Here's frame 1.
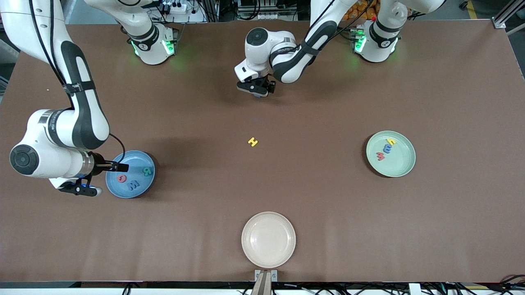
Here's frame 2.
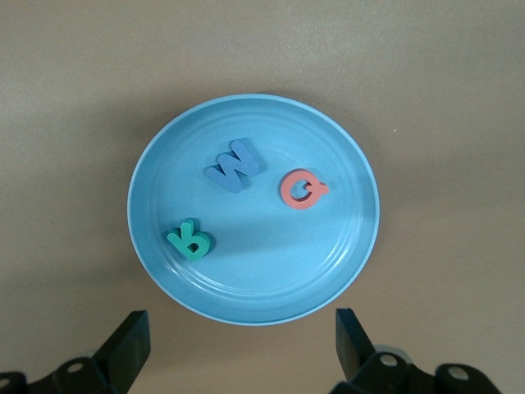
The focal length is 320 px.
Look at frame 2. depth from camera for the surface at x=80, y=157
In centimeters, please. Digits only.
25.5

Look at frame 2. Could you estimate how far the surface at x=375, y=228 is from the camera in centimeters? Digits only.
25.0

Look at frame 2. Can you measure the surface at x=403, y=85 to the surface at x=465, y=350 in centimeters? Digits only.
27.9

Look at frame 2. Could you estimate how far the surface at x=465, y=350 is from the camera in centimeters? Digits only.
32.7

